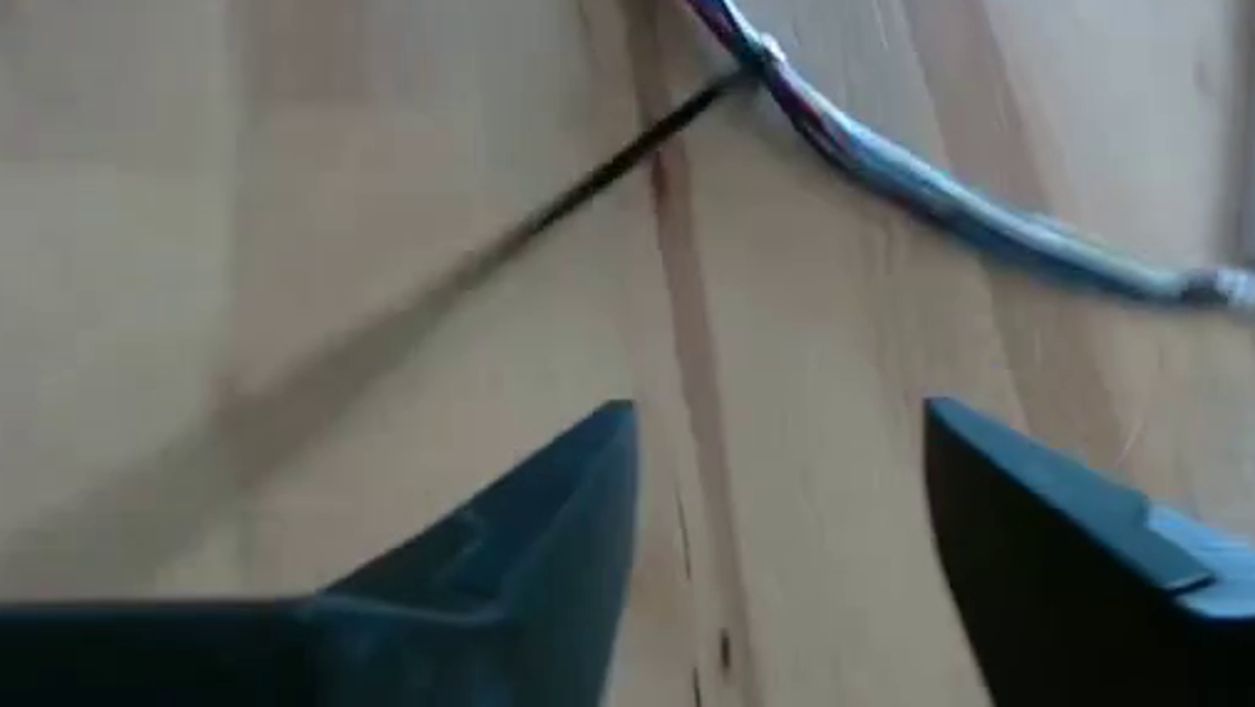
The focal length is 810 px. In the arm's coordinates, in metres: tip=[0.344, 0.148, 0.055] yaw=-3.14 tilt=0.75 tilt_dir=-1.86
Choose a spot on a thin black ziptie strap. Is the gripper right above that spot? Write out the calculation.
Thin black ziptie strap: at (628, 157)
Spot straight below the gripper: (679, 496)
Error right in the image ≈ -0.015 m
Error up in the image ≈ 0.081 m
Image right, in the arm's axes = (cos(yaw), sin(yaw)) = (cos(-3.14), sin(-3.14)) = (-1.000, -0.002)
Image up, in the arm's axes = (-sin(yaw), cos(yaw)) = (0.002, -1.000)
Move = error right × image right + error up × image up = -0.015 × (-1.000, -0.002) + 0.081 × (0.002, -1.000) = (0.015, -0.081) m
Goal = tip + move = (0.344, 0.148) + (0.015, -0.081) = (0.359, 0.067) m
Length of the move = √(0.015² + (-0.081)²) = 0.082 m
Lined up (within 0.02 m)? 0.082 ≥ 0.02, so no
